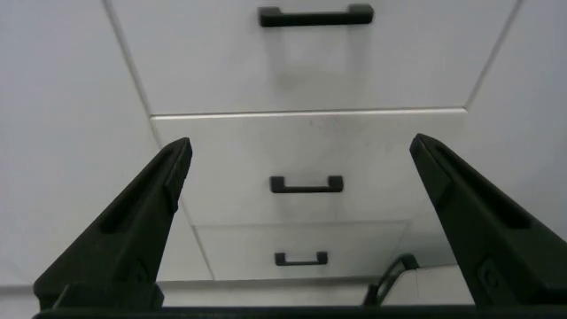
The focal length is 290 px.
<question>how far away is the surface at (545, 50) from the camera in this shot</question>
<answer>27.7 centimetres</answer>
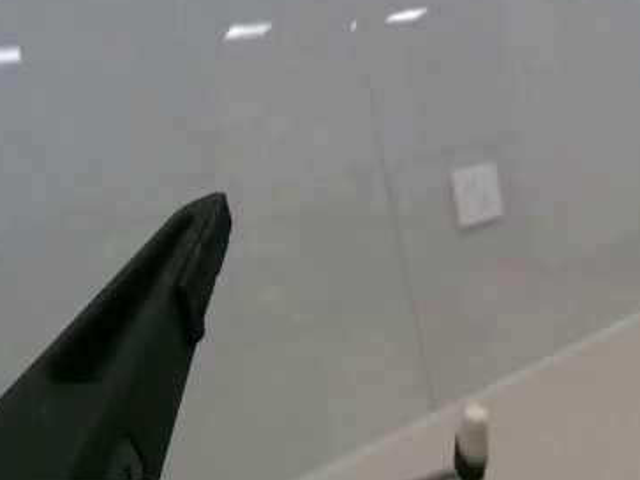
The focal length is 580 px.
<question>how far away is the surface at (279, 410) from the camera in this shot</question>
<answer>76.1 centimetres</answer>
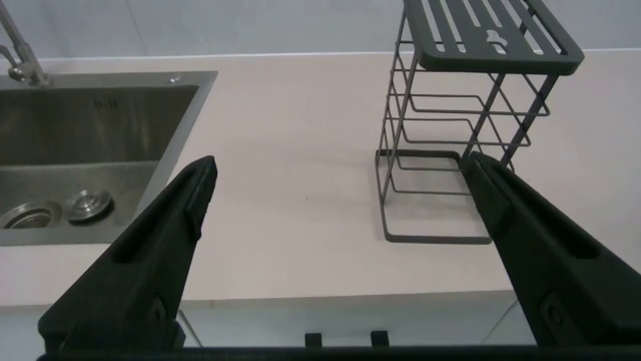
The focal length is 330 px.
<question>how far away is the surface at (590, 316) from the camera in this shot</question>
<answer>6.7 centimetres</answer>
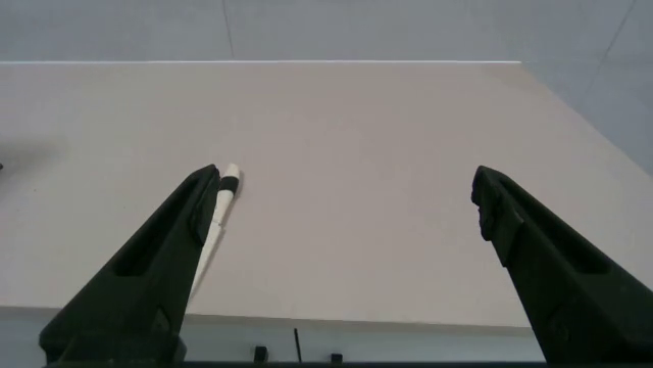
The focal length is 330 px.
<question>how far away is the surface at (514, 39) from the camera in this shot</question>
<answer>67.5 centimetres</answer>
